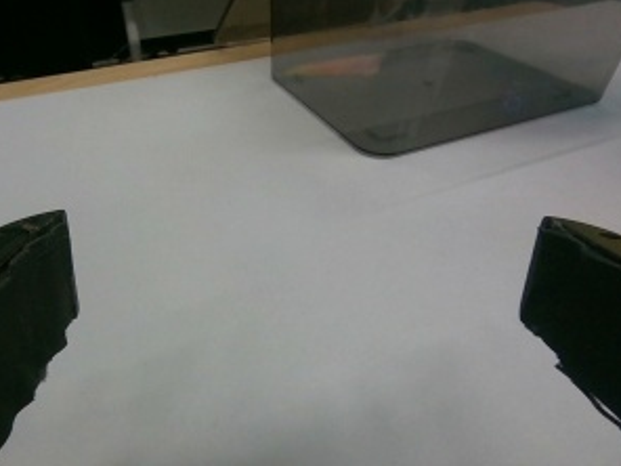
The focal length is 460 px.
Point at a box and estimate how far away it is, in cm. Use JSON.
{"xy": [431, 51], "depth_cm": 25.6}
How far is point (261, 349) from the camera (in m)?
0.185
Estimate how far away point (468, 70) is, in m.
0.275
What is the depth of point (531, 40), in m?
0.282
